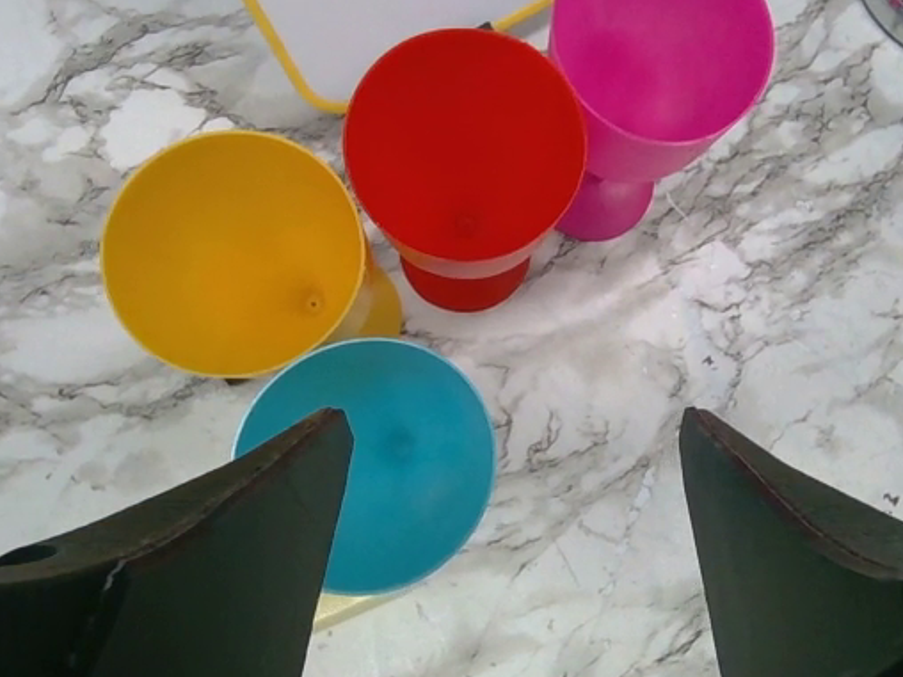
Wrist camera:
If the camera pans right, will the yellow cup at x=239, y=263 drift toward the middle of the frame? no
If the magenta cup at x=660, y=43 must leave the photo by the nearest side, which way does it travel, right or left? right
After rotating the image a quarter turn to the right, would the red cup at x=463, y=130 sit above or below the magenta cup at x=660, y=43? above
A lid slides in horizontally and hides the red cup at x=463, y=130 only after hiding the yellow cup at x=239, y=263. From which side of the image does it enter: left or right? left
